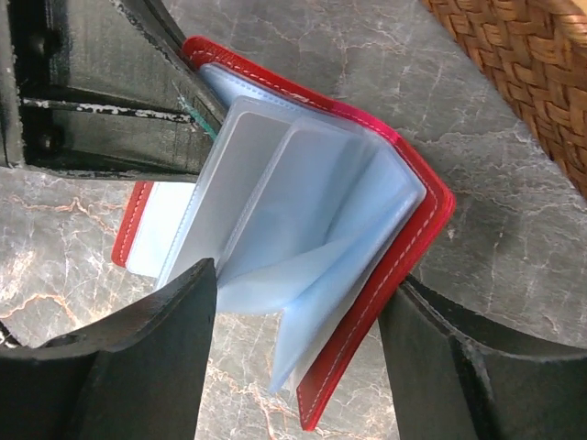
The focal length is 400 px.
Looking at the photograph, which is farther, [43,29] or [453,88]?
[453,88]

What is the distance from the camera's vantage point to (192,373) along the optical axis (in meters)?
0.112

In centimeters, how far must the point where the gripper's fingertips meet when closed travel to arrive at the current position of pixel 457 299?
7.8

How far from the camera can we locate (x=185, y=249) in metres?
0.136

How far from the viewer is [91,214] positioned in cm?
25.3

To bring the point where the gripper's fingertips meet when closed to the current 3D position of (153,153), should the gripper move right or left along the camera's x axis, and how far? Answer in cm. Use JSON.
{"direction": "left", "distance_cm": 4.9}

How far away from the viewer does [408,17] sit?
0.598 feet

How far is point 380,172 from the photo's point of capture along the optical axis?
0.132 m

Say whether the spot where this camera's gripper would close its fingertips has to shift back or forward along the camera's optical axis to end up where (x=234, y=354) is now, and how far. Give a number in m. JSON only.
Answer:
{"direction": "forward", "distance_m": 0.066}

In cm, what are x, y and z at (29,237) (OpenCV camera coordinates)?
(-18.1, 1.2, 27.3)

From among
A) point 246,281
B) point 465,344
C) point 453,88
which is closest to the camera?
point 465,344

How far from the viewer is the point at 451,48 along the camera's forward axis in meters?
0.175

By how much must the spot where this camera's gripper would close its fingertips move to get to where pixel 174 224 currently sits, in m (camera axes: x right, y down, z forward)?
(-0.050, -0.016, 0.015)

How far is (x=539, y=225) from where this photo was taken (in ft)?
0.535

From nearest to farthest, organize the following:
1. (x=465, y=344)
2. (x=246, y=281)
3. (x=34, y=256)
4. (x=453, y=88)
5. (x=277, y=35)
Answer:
(x=465, y=344), (x=246, y=281), (x=453, y=88), (x=277, y=35), (x=34, y=256)

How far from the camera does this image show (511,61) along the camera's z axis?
0.136m

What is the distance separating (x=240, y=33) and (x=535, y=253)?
0.181 metres

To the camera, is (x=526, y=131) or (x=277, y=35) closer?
(x=526, y=131)

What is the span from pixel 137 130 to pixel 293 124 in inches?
2.07

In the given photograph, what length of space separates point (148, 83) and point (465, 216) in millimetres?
138

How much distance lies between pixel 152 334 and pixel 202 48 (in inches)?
3.77

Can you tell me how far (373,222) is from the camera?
127 mm

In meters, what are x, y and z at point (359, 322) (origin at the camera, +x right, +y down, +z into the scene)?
(0.022, 0.033, 0.129)

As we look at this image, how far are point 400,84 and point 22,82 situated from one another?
0.482 feet

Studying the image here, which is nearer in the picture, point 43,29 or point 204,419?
point 43,29

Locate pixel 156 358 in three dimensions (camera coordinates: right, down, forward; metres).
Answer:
(-0.029, 0.030, 0.085)

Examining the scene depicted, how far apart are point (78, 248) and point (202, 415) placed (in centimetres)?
13.1
